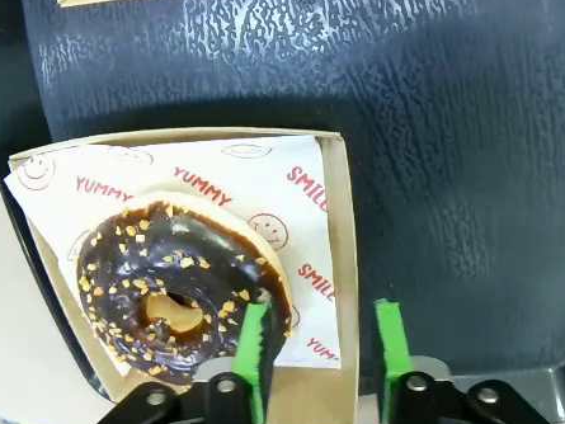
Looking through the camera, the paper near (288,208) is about 0.143 meters away.
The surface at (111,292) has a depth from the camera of 0.154 meters.
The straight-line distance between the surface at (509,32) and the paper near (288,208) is 0.096 meters.
